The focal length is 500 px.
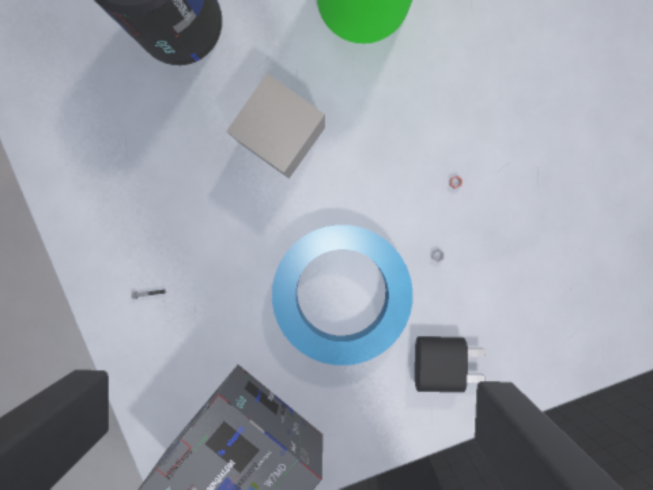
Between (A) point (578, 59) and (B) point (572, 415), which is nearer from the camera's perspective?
(A) point (578, 59)

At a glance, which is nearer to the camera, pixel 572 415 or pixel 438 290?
pixel 438 290

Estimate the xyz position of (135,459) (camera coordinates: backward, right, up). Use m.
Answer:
(-0.436, -0.168, -0.188)

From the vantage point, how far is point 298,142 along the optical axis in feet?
1.22

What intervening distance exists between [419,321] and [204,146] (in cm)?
23.8

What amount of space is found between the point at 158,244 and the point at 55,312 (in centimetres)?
104.0

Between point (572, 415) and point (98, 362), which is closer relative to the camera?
point (98, 362)

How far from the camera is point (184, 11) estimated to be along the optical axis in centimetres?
33.9

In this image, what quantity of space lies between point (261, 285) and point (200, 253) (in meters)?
0.06

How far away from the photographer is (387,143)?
1.395 feet

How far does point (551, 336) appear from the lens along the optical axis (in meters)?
0.43

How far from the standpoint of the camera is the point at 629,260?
429mm

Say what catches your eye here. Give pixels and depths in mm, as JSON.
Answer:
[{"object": "box", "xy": [241, 444], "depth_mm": 355}, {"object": "bolt", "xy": [147, 293], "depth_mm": 425}, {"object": "plug", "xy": [444, 364], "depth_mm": 408}, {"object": "cube", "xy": [278, 125], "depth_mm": 372}]

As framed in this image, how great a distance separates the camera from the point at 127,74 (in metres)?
0.42

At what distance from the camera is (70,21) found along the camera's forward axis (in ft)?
1.38

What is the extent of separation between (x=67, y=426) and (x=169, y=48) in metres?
0.33

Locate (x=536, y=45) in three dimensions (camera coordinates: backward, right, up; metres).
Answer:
(-0.422, 0.176, 0.168)

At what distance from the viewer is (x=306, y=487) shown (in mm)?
357
